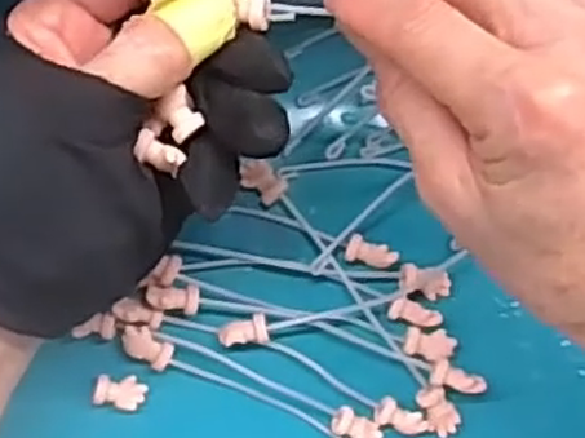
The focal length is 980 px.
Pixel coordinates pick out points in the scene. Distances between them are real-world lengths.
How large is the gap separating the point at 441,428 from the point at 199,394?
0.295ft

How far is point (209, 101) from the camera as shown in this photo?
29.0cm

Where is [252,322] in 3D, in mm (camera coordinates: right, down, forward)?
(-15, 37, 358)

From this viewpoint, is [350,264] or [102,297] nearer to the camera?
[102,297]

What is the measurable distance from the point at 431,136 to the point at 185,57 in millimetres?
73

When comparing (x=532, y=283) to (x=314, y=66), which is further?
(x=314, y=66)

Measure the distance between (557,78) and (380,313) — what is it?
0.149 meters

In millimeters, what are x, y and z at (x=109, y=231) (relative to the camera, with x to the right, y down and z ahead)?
(-52, 4, 277)

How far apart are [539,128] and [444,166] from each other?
0.039 metres

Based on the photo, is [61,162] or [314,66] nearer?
[61,162]

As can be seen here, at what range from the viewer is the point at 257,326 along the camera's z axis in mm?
357

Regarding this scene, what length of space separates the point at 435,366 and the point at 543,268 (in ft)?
0.346

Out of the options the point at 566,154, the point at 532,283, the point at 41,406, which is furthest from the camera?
the point at 41,406

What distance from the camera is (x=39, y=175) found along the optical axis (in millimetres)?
267

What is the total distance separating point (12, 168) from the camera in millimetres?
267

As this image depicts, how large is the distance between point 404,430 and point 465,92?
0.516 ft

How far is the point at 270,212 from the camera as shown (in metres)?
0.376

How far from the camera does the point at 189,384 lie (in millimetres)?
362

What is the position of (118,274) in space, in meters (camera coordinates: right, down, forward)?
(-0.051, 0.016, 0.285)

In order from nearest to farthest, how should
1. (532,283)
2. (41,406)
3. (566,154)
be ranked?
(566,154), (532,283), (41,406)

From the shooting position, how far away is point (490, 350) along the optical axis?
0.373m

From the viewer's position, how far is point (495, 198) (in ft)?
0.860

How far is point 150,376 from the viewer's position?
0.359 metres
